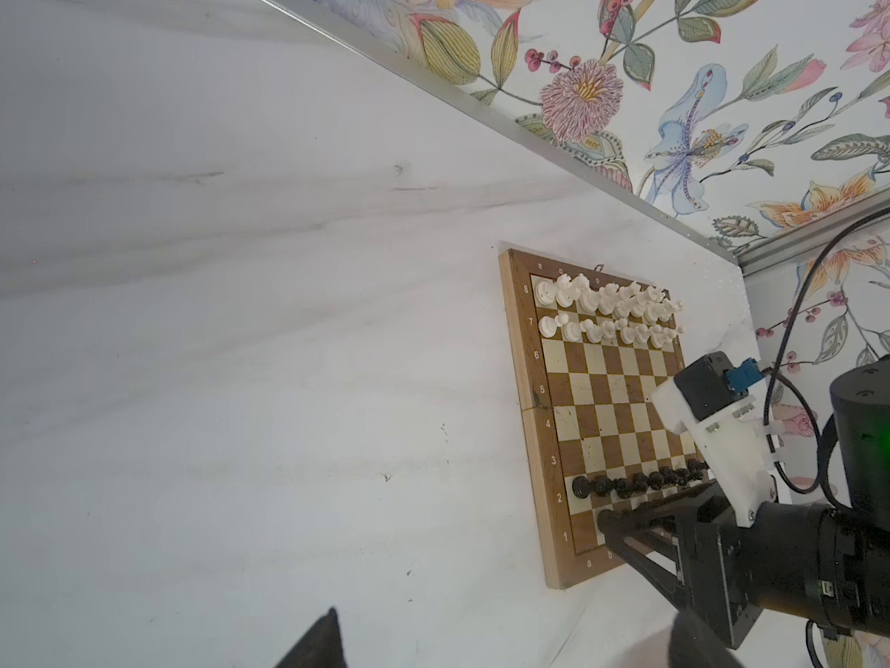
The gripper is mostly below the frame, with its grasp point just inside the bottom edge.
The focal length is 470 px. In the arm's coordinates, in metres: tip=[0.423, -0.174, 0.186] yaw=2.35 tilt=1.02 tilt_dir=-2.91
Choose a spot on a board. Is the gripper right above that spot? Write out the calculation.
Board: at (596, 432)
Going straight down, the gripper lands at: (264, 598)
Error right in the image: about 0.230 m
Error up in the image: about 0.106 m
Image right, in the arm's axes = (cos(yaw), sin(yaw)) = (cos(2.35), sin(2.35)) = (-0.703, 0.711)
Image up, in the arm's axes = (-sin(yaw), cos(yaw)) = (-0.711, -0.703)
Move = error right * image right + error up * image up = 0.230 * (-0.703, 0.711) + 0.106 * (-0.711, -0.703) = (-0.237, 0.089) m
New position = tip + move = (0.423, -0.174) + (-0.237, 0.089) = (0.186, -0.085) m
Length of the move = sqrt((-0.237)^2 + 0.089^2) = 0.253 m
Lined up (within 0.02 m)? 0.253 >= 0.02, so no
